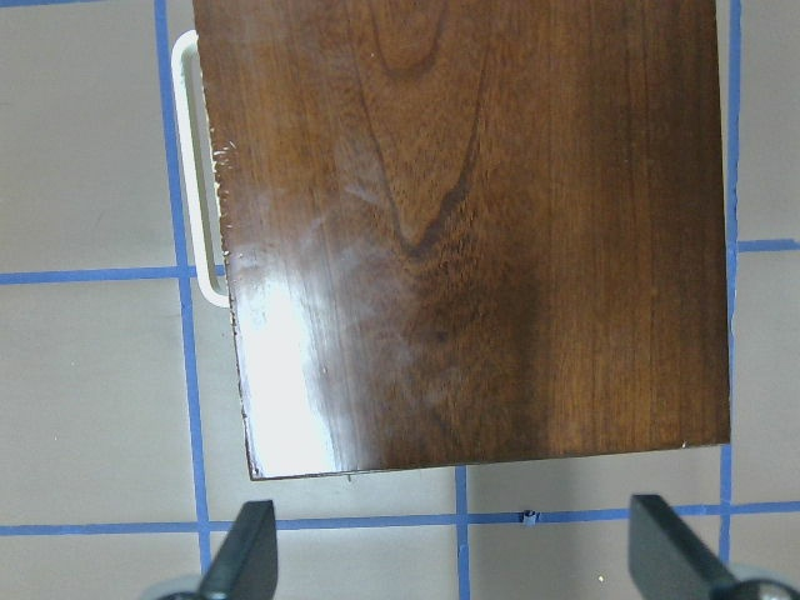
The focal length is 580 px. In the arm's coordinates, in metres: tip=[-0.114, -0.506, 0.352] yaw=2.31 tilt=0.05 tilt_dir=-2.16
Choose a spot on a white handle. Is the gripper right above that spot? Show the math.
White handle: at (184, 49)
Spot straight below the gripper: (433, 394)
Gap right in the image ~ -0.142 m
Gap up in the image ~ 0.199 m
Image right, in the arm's axes = (cos(yaw), sin(yaw)) = (cos(2.31), sin(2.31)) = (-0.674, 0.739)
Image up, in the arm's axes = (-sin(yaw), cos(yaw)) = (-0.739, -0.674)
Move = gap right * image right + gap up * image up = -0.142 * (-0.674, 0.739) + 0.199 * (-0.739, -0.674) = (-0.051, -0.239) m
Goal = tip + move = (-0.114, -0.506) + (-0.051, -0.239) = (-0.165, -0.745) m
Length of the move = sqrt((-0.051)**2 + (-0.239)**2) = 0.244 m
Lined up (within 0.02 m)? 0.244 >= 0.02, so no
